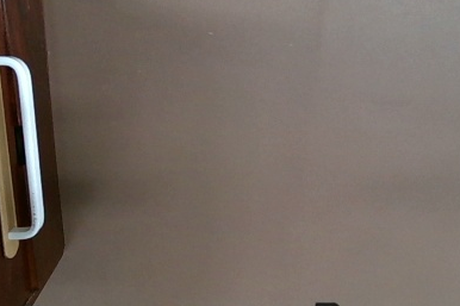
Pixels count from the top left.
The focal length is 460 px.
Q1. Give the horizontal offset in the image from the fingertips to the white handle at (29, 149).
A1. Should be 14.9cm to the left.

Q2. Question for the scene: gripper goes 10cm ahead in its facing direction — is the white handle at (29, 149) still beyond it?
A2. Yes.

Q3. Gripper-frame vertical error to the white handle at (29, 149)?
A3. 0.4cm up in the tool frame.

